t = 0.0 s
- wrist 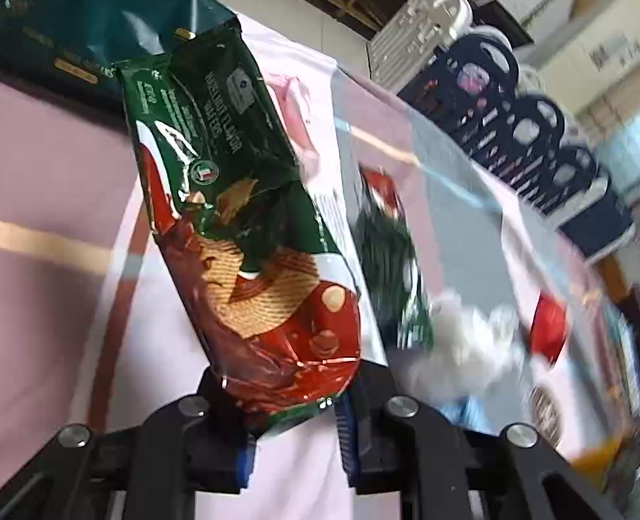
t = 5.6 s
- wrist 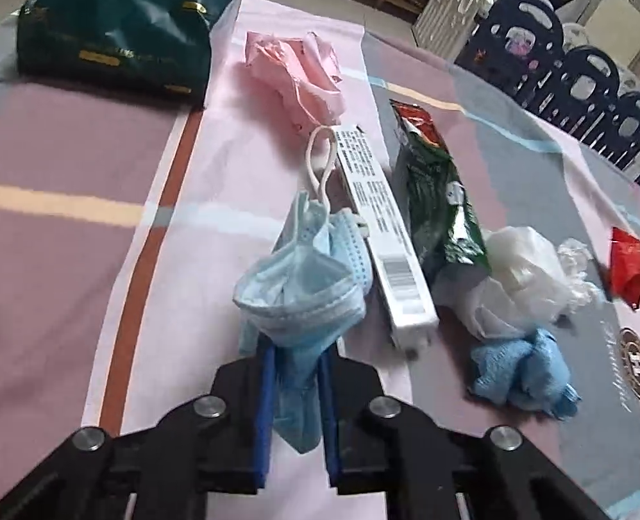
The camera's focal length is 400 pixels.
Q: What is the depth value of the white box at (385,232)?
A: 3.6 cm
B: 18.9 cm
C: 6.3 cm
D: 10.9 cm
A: B
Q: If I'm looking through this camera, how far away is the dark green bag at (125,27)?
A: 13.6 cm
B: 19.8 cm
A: B
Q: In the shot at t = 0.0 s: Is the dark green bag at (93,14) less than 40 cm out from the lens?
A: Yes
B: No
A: A
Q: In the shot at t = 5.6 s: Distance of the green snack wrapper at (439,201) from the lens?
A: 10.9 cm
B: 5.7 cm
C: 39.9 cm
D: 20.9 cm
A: D
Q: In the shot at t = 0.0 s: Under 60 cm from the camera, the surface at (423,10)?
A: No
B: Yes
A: A
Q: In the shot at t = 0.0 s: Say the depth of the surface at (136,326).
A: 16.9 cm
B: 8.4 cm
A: A
